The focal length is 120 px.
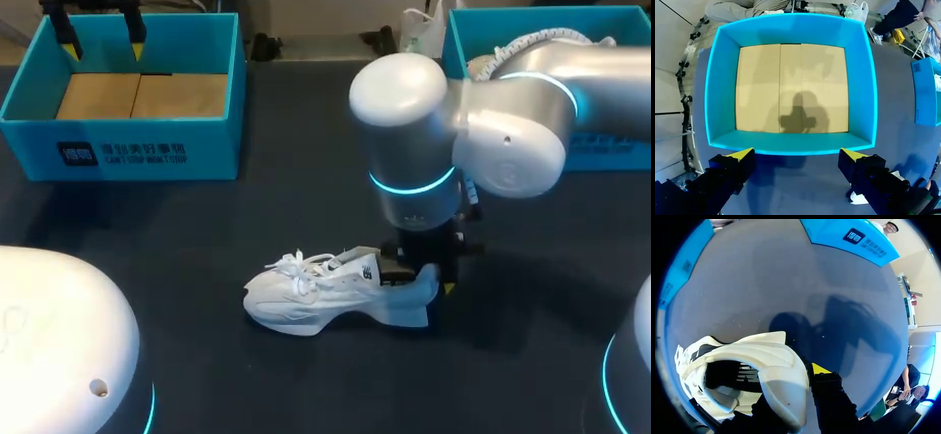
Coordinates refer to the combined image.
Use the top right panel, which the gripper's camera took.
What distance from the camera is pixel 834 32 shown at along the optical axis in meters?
0.259

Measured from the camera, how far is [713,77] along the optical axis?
22.0cm

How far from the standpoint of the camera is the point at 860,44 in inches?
9.17

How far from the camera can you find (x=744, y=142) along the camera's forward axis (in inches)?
9.18

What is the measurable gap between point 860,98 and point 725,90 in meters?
0.363

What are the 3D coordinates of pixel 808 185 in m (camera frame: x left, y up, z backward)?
(-0.037, -0.275, -0.348)

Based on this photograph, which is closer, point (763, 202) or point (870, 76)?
point (870, 76)

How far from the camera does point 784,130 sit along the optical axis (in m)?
0.338

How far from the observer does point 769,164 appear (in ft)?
1.133

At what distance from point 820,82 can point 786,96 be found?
10.8cm

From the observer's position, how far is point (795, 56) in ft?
1.102

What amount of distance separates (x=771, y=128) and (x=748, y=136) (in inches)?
2.95

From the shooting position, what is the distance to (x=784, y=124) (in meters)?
0.338

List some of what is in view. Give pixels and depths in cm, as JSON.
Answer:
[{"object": "shoebox", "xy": [721, 81], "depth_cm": 25.7}]

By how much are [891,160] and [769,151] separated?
20.06 inches

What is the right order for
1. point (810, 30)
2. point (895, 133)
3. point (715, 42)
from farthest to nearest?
point (895, 133)
point (810, 30)
point (715, 42)

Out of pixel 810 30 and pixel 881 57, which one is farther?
pixel 881 57

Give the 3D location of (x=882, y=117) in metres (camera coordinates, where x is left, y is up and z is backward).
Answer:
(-0.307, -0.039, -0.347)
